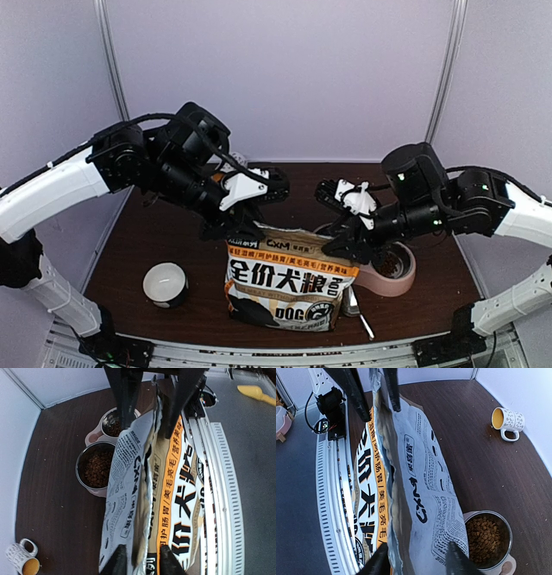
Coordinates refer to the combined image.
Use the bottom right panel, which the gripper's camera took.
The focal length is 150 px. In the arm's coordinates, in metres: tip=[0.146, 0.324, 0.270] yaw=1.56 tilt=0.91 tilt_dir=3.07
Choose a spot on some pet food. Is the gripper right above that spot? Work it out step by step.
Pet food: pixel (487, 539)
Going straight down, the gripper lands at: (417, 548)
Gap right in the picture: about 0.168 m
Gap up in the picture: about 0.000 m
Picture right, in the arm's axes = (cos(yaw), sin(yaw)) = (cos(1.56), sin(1.56)) = (0.011, 1.000)
Picture up, in the arm's axes = (-sin(yaw), cos(yaw)) = (-1.000, 0.011)
Move = gap right * picture right + gap up * picture up = 0.168 * (0.011, 1.000) + 0.000 * (-1.000, 0.011) = (0.002, 0.168) m
Target = tip + move = (0.146, 0.324) + (0.002, 0.168) = (0.148, 0.492) m
Distance to move = sqrt(0.002^2 + 0.168^2) = 0.168 m
Lined up (within 0.02 m)? 0.168 >= 0.02, so no
